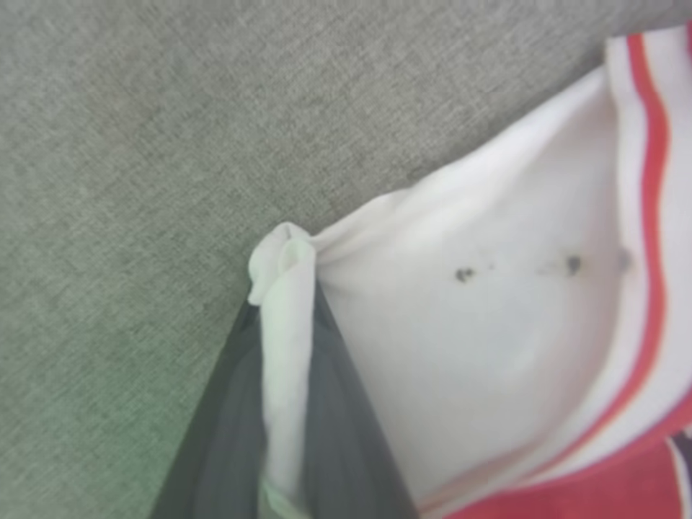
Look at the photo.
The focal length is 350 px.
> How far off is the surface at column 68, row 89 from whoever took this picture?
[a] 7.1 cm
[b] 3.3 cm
[a]
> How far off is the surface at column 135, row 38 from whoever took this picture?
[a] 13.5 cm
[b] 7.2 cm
[b]
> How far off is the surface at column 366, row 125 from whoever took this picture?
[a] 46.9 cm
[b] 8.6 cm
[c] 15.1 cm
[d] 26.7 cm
[b]
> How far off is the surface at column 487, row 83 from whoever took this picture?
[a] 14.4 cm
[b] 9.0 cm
[b]
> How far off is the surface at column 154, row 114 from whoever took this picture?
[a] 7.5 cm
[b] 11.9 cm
[a]
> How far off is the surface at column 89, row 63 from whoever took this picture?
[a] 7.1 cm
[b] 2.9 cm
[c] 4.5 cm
[a]
